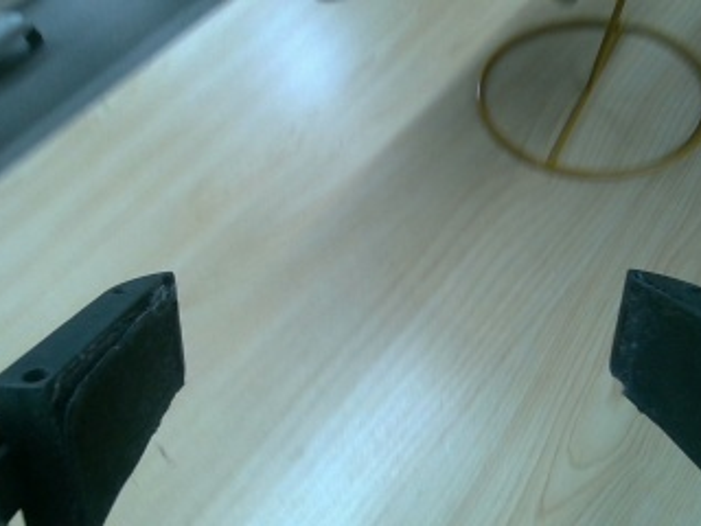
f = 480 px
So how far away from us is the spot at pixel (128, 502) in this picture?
Roughly 10.5 inches from the viewpoint.
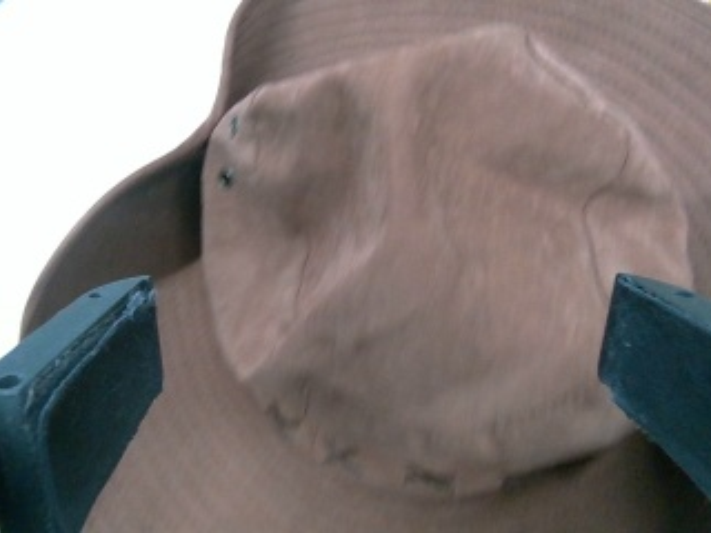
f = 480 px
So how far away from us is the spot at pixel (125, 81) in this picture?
Roughly 11.7 inches from the viewpoint.
